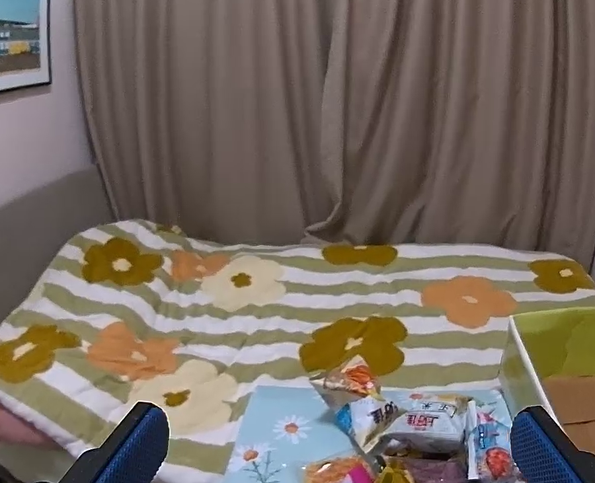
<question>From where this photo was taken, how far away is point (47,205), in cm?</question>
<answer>The depth is 133.0 cm.</answer>
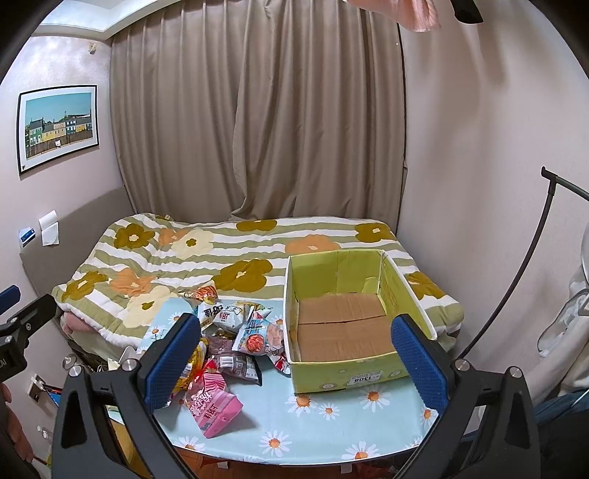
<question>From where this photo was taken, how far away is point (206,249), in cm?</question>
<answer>The depth is 121.8 cm.</answer>
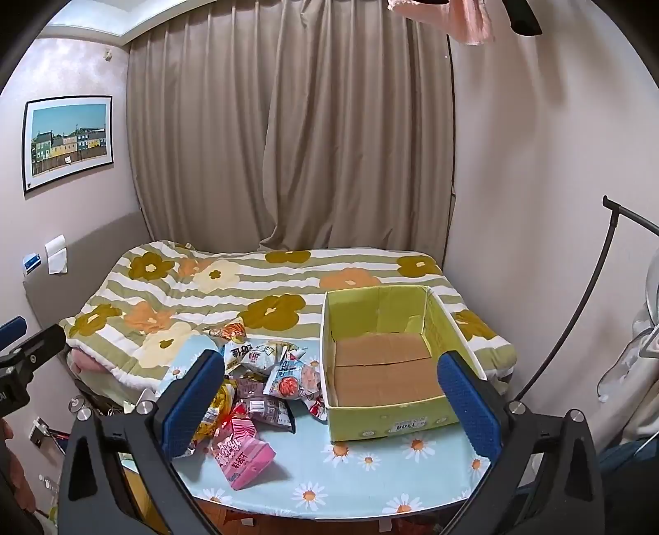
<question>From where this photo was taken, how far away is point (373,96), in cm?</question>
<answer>The depth is 114.9 cm.</answer>
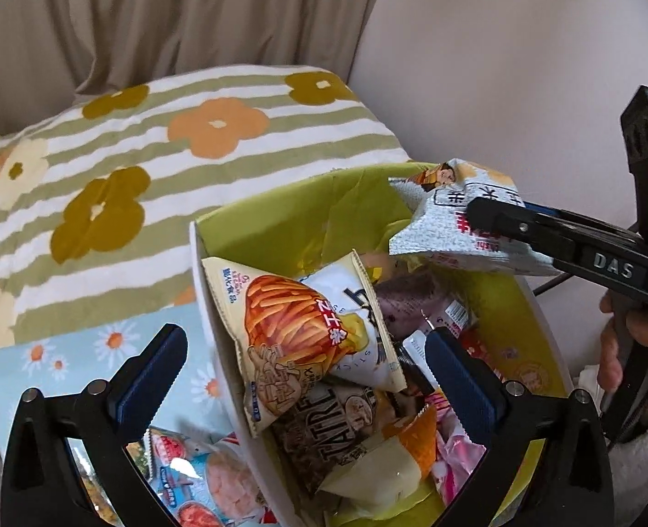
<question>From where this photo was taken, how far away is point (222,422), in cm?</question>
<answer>The depth is 22.9 cm.</answer>
